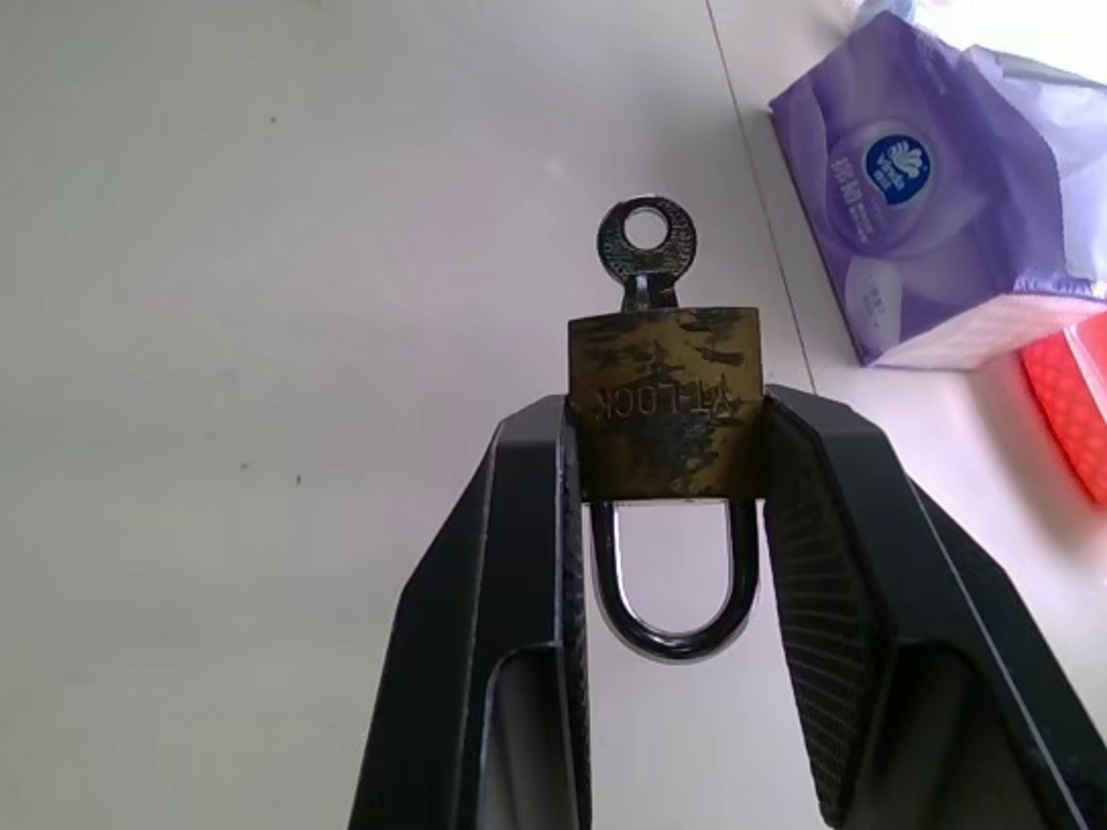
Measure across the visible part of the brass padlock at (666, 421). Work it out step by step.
Actual size ~ 6.1 cm
Edges: (666, 200), (666, 660)
Size in pixels = 660 - 200 = 460 px
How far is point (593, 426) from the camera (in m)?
0.095
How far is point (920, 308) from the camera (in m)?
0.271
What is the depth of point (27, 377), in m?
0.143
